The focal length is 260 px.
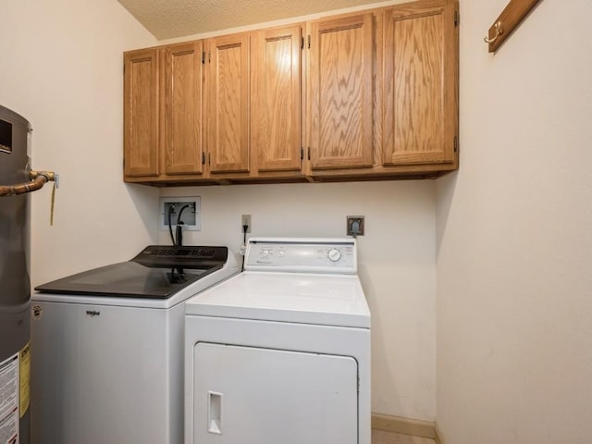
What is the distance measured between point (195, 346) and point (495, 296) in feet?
3.61

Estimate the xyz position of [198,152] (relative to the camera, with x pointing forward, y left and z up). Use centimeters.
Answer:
(154, 58, 42)

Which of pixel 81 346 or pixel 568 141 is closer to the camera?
pixel 568 141

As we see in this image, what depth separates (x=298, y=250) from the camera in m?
1.59

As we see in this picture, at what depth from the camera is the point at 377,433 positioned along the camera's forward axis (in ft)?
5.19

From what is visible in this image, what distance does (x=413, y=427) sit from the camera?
1.57m

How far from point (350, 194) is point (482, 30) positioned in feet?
3.17

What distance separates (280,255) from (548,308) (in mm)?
1207

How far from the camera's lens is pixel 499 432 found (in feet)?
2.83

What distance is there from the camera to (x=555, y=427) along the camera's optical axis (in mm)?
604

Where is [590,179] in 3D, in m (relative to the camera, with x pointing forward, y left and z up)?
(0.52, -0.60, 0.09)

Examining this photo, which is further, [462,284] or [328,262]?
[328,262]

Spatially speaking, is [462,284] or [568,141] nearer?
[568,141]

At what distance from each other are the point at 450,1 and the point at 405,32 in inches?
8.8

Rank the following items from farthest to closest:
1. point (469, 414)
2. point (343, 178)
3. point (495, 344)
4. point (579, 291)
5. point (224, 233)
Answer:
1. point (224, 233)
2. point (343, 178)
3. point (469, 414)
4. point (495, 344)
5. point (579, 291)

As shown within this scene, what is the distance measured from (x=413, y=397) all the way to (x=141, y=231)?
2106mm

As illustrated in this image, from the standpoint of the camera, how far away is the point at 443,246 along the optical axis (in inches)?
56.5

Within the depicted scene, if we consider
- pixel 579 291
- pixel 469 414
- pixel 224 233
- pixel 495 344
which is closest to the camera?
pixel 579 291

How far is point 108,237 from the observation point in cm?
155

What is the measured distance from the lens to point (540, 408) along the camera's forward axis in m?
0.66

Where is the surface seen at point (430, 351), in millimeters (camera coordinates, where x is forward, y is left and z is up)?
(1587, -834, -799)

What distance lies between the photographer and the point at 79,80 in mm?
1362

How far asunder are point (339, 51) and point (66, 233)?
5.53 feet
